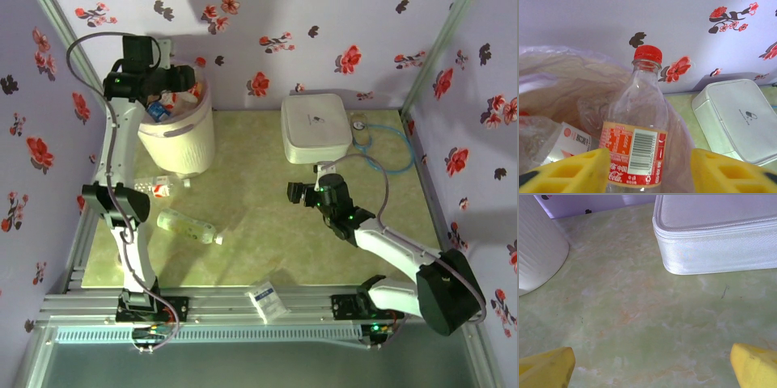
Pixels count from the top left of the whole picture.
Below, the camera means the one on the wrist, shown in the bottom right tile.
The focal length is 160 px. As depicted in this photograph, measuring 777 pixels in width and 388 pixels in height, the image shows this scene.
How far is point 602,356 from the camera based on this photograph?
24.0cm

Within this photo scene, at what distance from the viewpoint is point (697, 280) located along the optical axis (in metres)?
0.270

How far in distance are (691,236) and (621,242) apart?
8.67 inches

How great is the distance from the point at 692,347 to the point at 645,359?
0.068 meters

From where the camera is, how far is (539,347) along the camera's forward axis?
279 millimetres

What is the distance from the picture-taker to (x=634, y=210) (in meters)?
0.450

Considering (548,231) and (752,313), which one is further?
(548,231)

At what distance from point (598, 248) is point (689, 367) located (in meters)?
0.337

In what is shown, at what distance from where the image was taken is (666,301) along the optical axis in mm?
263

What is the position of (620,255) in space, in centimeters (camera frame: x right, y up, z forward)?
(-6.5, 8.4, 35.8)

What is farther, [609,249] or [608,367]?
[609,249]

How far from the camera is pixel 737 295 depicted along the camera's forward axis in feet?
0.778

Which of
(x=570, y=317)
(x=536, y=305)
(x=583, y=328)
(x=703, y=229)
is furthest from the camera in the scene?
(x=536, y=305)

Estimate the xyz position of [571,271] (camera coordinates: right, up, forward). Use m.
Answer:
(-0.185, 0.048, 0.373)

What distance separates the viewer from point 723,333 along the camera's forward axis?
21.3cm

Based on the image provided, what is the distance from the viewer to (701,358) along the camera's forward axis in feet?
0.669

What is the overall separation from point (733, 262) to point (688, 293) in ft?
0.271

